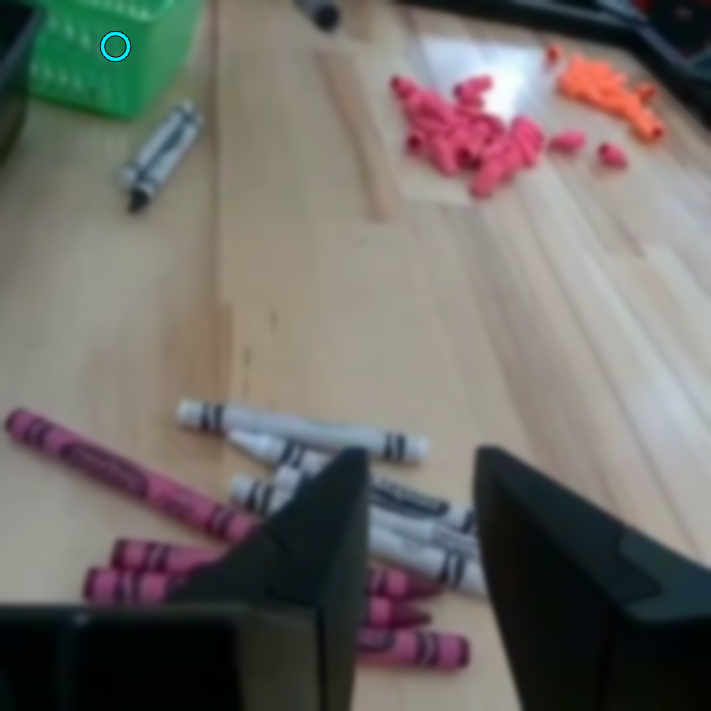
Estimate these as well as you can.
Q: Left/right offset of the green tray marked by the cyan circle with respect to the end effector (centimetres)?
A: Left by 12.6 cm.
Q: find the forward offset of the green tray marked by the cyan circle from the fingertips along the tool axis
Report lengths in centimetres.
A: 22.6 cm.
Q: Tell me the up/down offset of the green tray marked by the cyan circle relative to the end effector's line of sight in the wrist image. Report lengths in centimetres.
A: Up by 8.7 cm.
